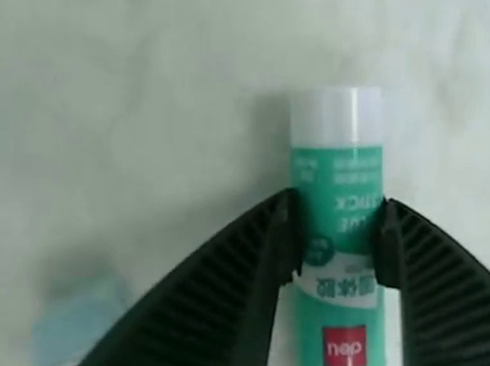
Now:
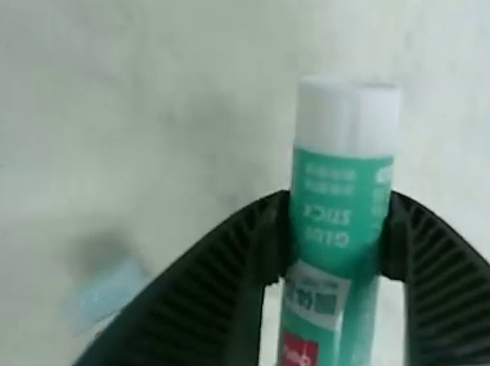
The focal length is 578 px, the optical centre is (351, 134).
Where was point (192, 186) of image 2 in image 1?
[191, 179]
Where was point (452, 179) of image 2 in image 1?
out of view
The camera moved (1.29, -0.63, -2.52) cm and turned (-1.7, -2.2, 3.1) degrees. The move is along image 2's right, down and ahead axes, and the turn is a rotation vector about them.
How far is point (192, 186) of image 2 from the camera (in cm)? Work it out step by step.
Same point in image 1: (191, 179)
Lens distortion: small
With the camera's turn undone = (191, 179) rotated by (1.7, 2.2, -3.1) degrees = (217, 169)
Parallax in x = 217 - 192 = 25 px
Pixels from centre = 217 - 351 = -134 px
Depth = (focal length * move right - pixels from centre * move ahead) / parallax = (578 * 1.29 - (-134) * (-2.52)) / 25 = (745.62 - 337.68) / 25 = 407.94 / 25 = 16.3 cm
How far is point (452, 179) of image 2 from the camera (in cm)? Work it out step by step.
Same point in image 1: out of view, so can't triangulate
Depth ~ 16.8 cm
